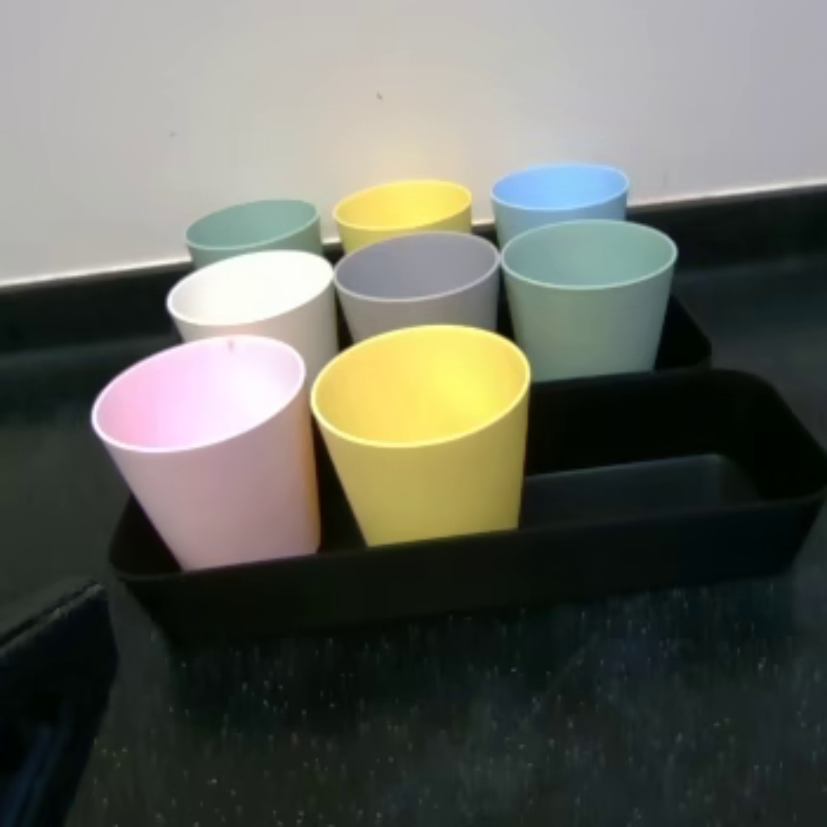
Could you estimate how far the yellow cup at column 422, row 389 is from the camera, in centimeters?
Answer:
Estimated at 30.0 cm.
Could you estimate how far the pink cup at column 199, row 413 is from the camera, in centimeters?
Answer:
Estimated at 30.2 cm.
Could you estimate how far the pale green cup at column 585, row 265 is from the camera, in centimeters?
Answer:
Estimated at 37.5 cm.
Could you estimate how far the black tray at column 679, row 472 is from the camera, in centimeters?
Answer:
Estimated at 34.4 cm.
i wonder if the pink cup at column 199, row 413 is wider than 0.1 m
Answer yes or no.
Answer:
No
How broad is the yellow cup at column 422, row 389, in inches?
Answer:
I'd put it at 2.7 in.
